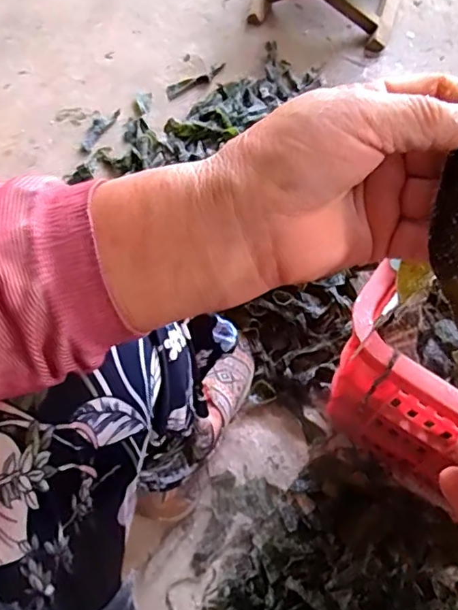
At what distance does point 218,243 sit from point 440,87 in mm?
110

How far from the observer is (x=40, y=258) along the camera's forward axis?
0.203 meters

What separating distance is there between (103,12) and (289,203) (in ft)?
3.123

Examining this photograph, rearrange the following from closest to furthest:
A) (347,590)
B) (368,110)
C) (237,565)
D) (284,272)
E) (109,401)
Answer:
(368,110)
(284,272)
(109,401)
(347,590)
(237,565)

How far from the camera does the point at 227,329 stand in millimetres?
579

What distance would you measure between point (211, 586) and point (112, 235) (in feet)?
1.693

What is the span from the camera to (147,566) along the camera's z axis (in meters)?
0.605

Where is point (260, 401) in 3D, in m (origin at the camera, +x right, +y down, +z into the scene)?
(0.040, 0.119, 0.669)

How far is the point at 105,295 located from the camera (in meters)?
0.208

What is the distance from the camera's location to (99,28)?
0.963 metres

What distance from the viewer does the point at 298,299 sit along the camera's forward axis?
67.1cm

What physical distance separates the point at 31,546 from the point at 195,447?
226 mm

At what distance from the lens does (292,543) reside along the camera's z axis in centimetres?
60.1

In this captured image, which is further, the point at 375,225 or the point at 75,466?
the point at 75,466

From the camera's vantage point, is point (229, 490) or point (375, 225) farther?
point (229, 490)

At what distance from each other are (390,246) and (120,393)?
16.8 cm

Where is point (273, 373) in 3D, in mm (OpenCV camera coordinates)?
(57, 86, 677)

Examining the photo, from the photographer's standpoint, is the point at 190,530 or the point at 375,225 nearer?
the point at 375,225

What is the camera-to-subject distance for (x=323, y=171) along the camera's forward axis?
186mm

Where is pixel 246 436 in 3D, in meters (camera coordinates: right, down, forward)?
(0.023, 0.161, 0.663)

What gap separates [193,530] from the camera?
2.029 feet

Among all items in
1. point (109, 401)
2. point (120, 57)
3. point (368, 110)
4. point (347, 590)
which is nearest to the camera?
point (368, 110)

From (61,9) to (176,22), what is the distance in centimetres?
22.0
